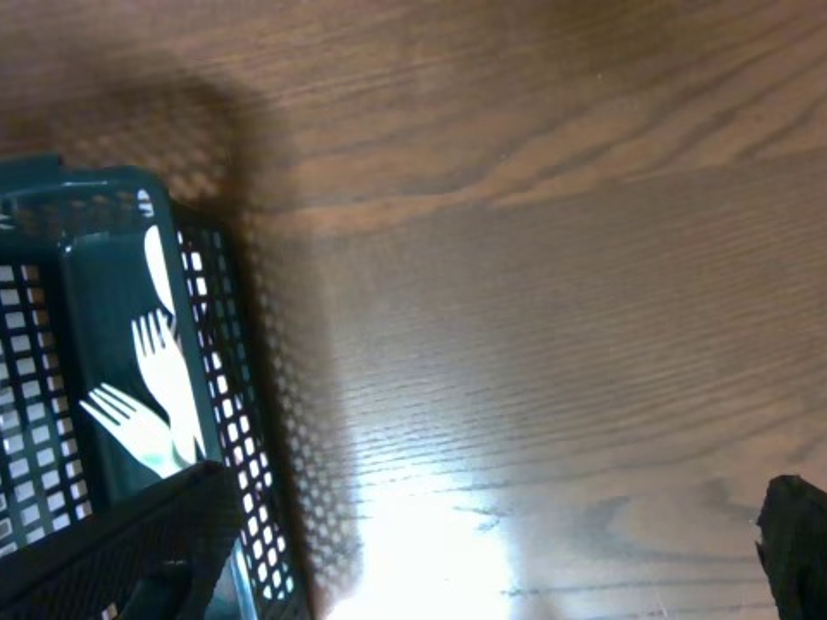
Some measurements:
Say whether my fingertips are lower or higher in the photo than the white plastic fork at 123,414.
Lower
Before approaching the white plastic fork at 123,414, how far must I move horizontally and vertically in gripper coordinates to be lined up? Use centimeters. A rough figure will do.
21 centimeters left; 11 centimeters down
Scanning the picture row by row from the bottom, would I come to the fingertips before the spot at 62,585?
No
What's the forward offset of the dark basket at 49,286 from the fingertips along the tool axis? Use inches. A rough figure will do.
8 inches
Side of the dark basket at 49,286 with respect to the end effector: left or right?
Left
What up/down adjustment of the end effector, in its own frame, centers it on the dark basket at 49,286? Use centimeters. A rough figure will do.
5 centimeters down
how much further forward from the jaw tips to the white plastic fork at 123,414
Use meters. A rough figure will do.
0.19 meters
